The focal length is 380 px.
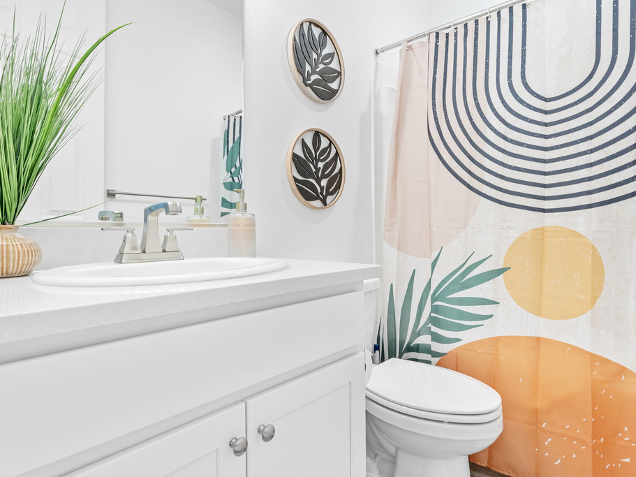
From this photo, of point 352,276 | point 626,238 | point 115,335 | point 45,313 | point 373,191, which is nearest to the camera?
point 45,313

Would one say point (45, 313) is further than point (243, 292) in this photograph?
No

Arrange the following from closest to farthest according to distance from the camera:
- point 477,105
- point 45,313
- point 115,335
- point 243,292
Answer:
point 45,313, point 115,335, point 243,292, point 477,105

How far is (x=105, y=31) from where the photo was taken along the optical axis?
0.91 m

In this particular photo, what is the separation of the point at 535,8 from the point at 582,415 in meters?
1.40

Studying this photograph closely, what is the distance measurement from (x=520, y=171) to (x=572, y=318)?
0.53 meters

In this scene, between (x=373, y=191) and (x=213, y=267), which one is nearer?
(x=213, y=267)

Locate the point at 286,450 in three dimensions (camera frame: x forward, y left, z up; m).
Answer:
(0.71, 0.06, -0.40)

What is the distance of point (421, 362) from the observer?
5.12 feet

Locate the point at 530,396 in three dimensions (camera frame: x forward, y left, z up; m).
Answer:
(1.33, -0.75, -0.56)

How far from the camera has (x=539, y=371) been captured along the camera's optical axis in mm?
1316

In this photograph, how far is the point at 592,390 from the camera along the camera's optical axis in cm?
122

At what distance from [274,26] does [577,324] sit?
143 cm

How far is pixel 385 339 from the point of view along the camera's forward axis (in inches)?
66.0

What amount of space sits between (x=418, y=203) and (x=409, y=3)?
1197mm

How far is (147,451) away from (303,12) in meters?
1.46

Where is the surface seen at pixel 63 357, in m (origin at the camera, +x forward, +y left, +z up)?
(0.46, 0.30, -0.14)

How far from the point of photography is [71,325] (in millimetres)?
458

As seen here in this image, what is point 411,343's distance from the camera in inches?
62.8

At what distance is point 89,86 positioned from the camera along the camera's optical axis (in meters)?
0.88

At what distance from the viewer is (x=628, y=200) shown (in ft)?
3.81

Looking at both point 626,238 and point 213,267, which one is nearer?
point 213,267

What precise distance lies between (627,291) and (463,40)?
1061mm
